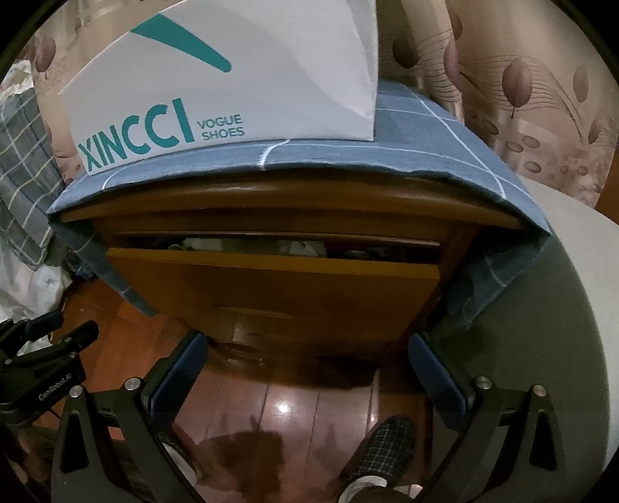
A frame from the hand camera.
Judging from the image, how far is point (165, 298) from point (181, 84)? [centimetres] 27.4
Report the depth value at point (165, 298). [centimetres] 28.8
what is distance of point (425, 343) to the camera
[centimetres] 9.0
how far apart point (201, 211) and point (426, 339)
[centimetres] 18.7
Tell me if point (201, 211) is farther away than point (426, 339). Yes
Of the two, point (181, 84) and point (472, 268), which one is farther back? point (472, 268)
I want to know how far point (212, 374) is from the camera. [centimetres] 49.6
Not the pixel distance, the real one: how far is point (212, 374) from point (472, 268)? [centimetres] 55.9
